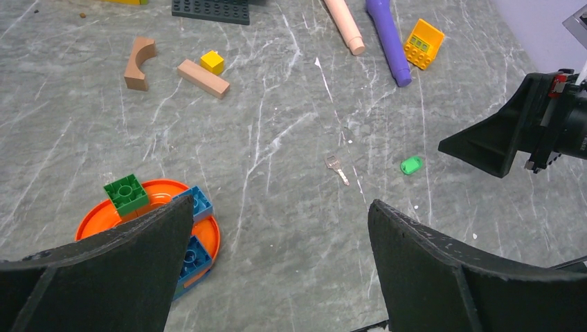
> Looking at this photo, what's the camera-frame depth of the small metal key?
0.449 metres.
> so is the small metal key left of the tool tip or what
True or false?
False.
